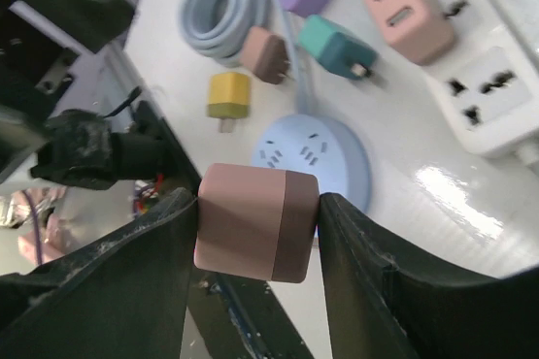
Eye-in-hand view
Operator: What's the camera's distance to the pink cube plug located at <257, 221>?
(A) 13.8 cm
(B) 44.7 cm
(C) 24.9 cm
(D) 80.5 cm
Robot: A
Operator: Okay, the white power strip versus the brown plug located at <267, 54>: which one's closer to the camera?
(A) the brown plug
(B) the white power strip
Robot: B
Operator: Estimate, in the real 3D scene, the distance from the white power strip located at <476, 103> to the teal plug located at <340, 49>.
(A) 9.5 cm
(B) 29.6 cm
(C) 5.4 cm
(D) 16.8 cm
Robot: A
